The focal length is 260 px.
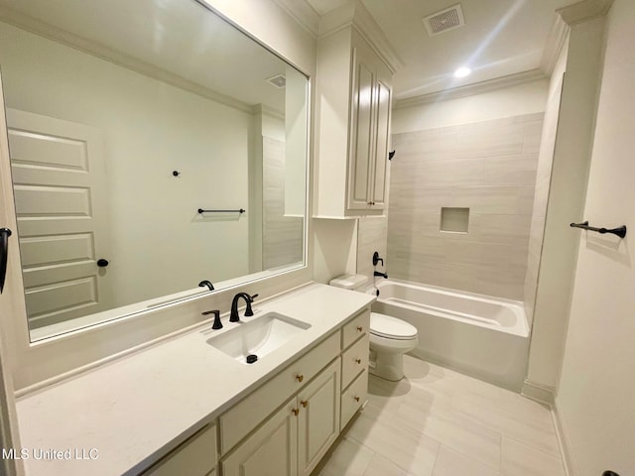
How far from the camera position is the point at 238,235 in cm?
188

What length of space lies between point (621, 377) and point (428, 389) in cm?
126

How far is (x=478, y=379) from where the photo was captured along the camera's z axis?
2113 mm

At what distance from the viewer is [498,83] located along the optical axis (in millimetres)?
2385

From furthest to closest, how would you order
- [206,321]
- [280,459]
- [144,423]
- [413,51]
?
[413,51]
[206,321]
[280,459]
[144,423]

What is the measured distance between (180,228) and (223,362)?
1107 millimetres

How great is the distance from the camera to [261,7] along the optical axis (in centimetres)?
136

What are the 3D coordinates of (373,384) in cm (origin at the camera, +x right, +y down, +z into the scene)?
(44, 115, 204)

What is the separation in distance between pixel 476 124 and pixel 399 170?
2.76 feet

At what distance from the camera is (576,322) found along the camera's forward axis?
57.4 inches

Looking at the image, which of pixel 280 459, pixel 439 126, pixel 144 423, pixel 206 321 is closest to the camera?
pixel 144 423

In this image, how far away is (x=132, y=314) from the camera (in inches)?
40.9

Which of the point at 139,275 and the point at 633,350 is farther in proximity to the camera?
the point at 139,275

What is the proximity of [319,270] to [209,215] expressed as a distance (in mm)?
900

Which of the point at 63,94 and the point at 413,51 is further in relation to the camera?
the point at 413,51

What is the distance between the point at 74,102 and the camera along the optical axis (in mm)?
1320

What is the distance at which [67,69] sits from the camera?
1285 millimetres

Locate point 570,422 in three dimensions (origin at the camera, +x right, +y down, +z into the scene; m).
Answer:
(1.40, 1.03, 1.44)

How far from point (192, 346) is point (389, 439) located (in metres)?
1.31

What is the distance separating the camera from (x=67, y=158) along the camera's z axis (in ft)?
4.18

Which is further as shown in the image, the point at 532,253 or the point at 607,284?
the point at 532,253

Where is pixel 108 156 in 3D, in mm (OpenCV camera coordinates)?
(-1165, -456, 1443)

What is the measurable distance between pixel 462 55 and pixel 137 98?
2289 millimetres
